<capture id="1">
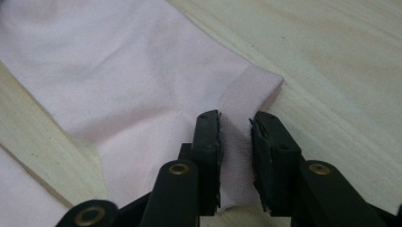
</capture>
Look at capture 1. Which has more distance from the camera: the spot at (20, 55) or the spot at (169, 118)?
The spot at (20, 55).
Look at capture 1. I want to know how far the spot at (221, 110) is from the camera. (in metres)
About 0.094 m.
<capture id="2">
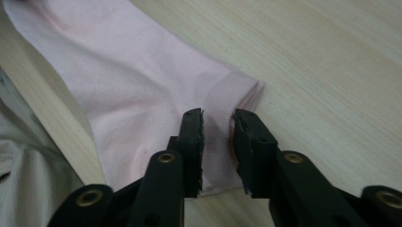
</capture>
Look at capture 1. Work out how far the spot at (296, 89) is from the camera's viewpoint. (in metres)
About 0.115 m.
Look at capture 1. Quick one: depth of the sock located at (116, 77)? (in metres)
About 0.109 m.
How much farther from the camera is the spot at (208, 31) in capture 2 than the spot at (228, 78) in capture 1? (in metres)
0.047 m.
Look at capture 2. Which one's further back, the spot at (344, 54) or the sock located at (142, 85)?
The spot at (344, 54).
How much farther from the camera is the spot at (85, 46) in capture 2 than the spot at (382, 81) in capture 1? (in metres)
0.027 m.
